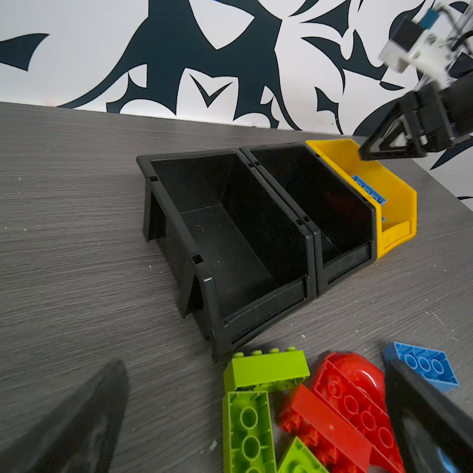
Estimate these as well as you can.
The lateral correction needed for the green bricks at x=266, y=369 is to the right.
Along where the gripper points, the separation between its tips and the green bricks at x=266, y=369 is 8 cm.
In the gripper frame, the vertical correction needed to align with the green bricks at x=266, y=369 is 10 cm down.
